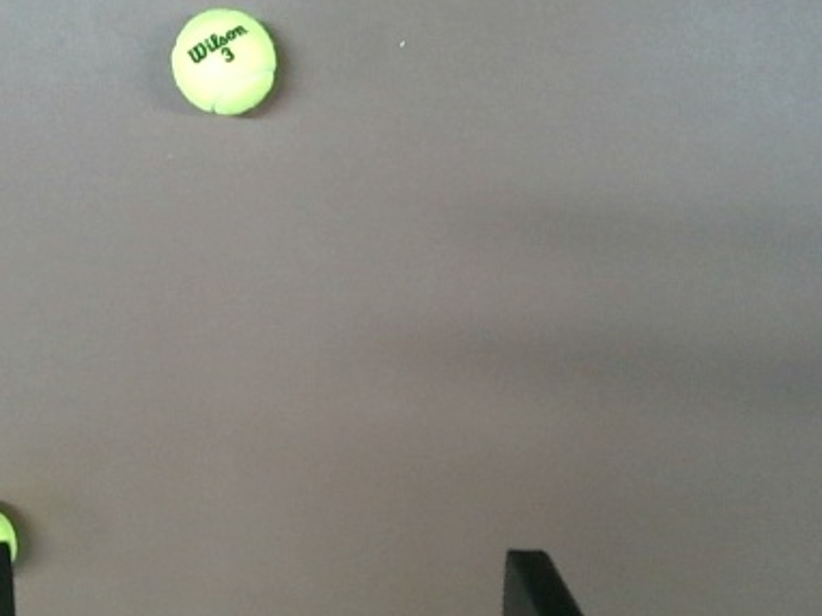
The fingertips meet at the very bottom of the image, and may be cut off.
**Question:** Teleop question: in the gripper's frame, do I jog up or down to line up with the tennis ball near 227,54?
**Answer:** up

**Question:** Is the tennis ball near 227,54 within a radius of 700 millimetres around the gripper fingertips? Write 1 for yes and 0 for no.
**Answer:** 1

